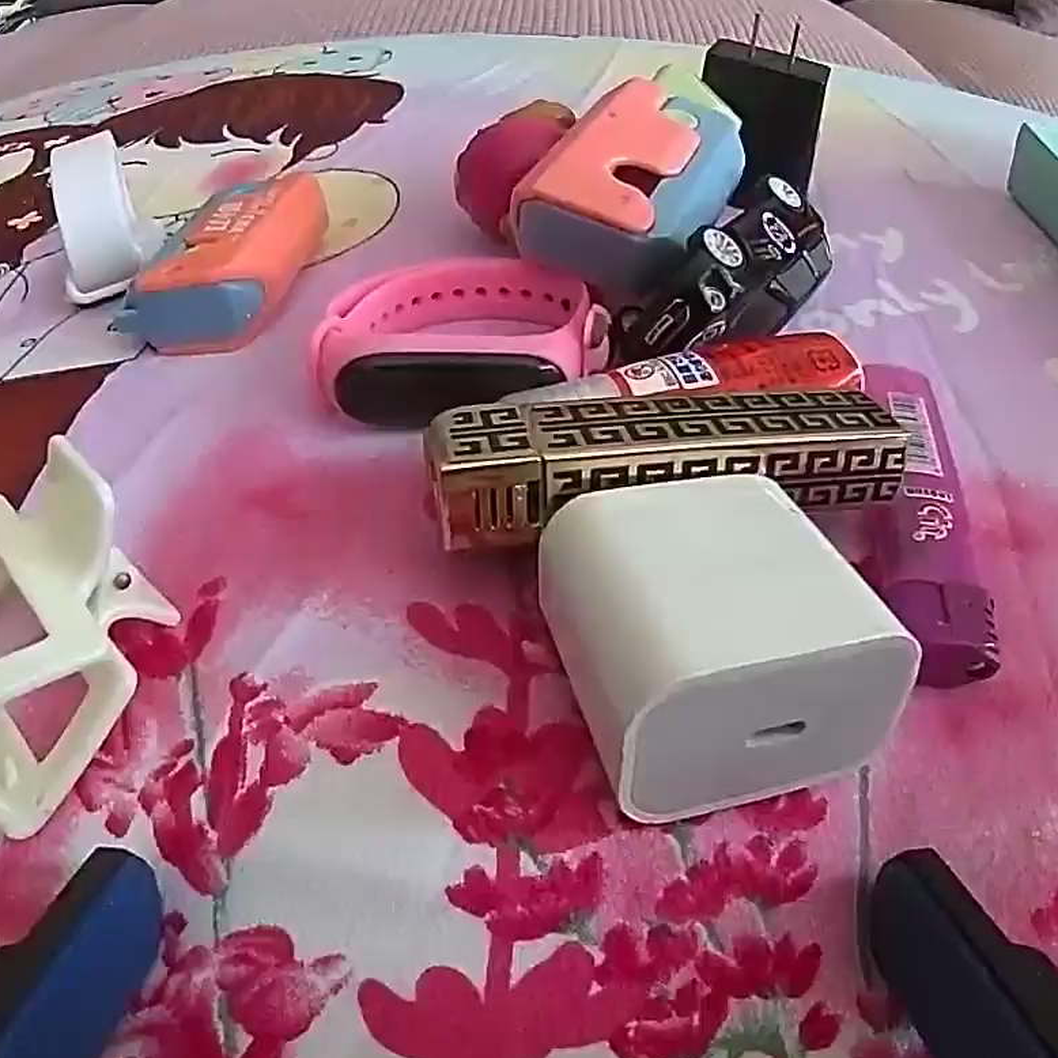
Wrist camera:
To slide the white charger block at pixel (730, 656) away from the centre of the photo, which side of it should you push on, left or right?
Left.

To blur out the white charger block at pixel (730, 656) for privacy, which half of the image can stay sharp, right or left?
Left.

